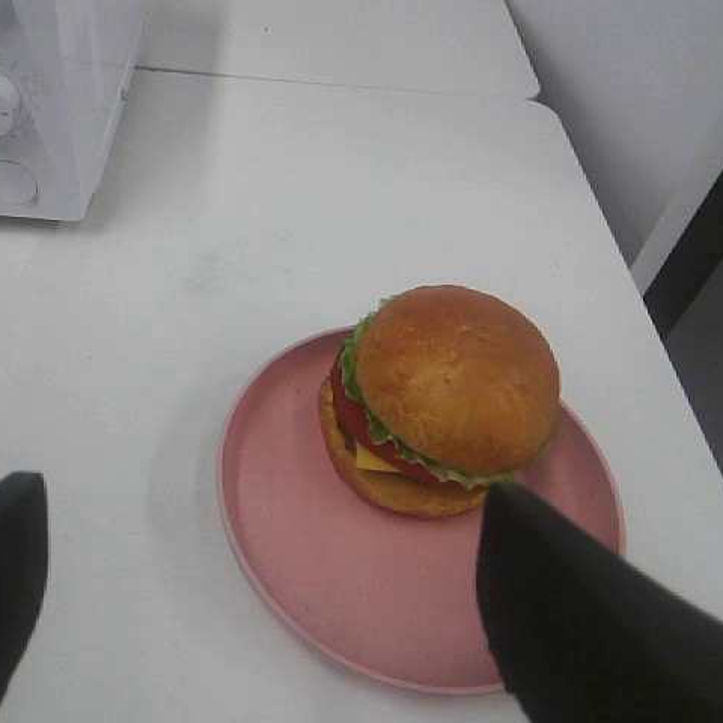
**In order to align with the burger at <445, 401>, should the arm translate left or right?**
Right.

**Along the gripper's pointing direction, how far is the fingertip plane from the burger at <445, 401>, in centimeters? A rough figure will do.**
19 cm.

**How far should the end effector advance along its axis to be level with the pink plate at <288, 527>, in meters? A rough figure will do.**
0.21 m.

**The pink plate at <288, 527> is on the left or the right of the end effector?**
Right.

